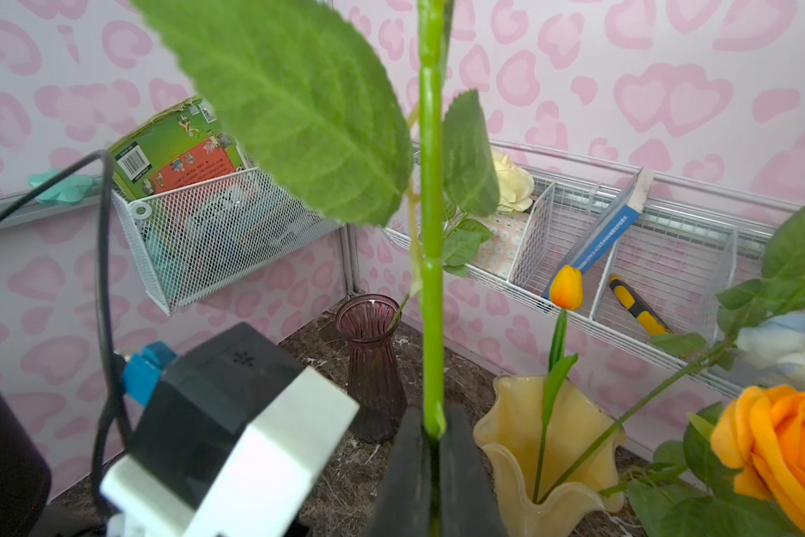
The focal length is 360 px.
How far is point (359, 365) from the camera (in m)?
0.539
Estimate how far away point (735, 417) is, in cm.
18.4
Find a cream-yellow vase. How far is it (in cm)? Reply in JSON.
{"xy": [517, 434], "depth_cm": 42.3}
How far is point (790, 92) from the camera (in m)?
0.375
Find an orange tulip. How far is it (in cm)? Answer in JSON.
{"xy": [566, 288], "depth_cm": 39.0}
